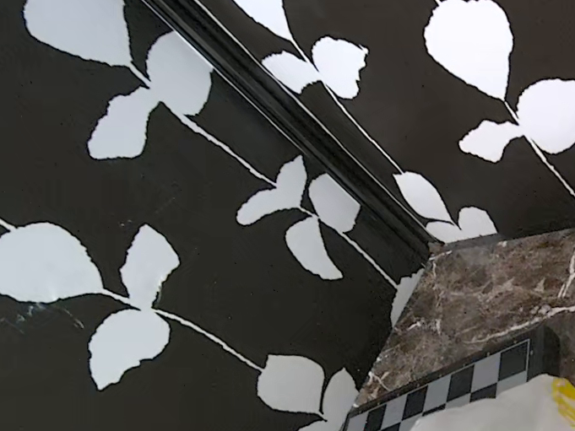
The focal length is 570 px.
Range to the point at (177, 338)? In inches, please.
28.3 inches
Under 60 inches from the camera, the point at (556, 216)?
yes
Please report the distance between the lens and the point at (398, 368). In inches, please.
26.7 inches
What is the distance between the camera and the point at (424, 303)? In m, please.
0.722 metres
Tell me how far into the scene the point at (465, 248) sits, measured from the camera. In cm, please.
74.1 centimetres
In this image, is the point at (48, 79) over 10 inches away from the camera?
yes
